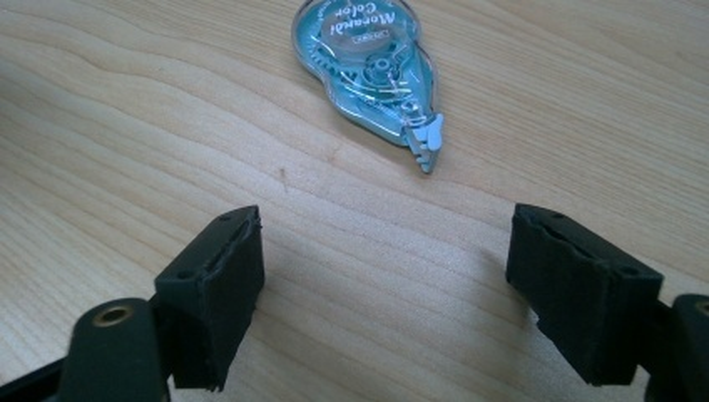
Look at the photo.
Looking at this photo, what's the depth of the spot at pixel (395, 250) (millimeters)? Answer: 111 millimeters.
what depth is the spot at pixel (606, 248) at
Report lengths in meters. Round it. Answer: Approximately 0.07 meters.
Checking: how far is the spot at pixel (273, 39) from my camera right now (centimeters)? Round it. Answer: Roughly 16 centimeters.
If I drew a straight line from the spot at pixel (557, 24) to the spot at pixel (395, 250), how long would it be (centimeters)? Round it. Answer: It's about 14 centimeters.
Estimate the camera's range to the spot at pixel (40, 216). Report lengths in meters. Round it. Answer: 0.12 meters or so.
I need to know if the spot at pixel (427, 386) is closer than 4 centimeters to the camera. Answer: No.
